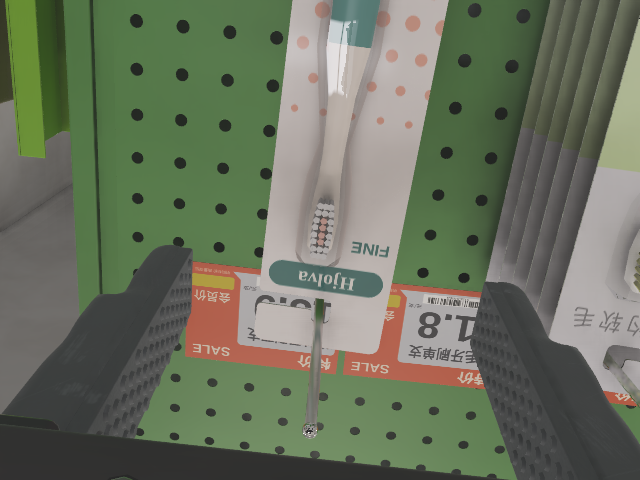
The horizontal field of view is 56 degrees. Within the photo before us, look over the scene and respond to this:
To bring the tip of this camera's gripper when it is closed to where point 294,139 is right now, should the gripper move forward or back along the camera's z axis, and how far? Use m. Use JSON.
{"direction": "forward", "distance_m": 0.075}

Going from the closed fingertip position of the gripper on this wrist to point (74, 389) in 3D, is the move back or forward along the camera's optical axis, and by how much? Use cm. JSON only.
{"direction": "back", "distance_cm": 6.3}

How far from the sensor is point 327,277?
25.9 centimetres

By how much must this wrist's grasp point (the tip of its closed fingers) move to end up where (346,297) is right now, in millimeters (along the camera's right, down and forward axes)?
(8, 10, 99)

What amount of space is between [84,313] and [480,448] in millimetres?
356

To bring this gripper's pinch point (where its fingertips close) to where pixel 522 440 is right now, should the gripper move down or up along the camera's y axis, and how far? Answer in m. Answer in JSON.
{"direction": "down", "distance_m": 0.025}

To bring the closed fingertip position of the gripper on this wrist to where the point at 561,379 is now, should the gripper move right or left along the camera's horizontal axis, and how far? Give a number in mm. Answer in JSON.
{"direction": "right", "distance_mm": 43}

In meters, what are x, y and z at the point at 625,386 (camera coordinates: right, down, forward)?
(0.119, 0.057, 0.235)

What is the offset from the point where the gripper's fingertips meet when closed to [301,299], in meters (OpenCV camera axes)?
(-0.016, 0.022, 0.215)

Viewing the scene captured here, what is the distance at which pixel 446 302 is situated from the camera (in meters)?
0.37

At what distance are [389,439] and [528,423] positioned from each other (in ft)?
1.04

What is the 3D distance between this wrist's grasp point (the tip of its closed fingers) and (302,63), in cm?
10.5

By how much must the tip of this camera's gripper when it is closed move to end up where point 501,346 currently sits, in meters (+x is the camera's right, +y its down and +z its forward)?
(0.038, 0.009, -0.024)

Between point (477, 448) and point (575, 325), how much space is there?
0.20 meters

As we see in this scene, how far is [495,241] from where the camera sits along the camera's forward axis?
0.34 m

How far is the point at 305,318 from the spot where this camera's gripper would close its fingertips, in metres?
0.10

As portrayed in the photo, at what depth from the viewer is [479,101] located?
1.070 feet

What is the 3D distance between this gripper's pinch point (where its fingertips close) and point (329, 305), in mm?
217

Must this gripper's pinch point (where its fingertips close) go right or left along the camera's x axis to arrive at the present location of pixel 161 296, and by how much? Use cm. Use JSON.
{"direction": "left", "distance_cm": 3.9}

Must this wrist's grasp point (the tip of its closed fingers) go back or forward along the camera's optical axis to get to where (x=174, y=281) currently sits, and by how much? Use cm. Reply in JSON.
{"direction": "back", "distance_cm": 2.2}
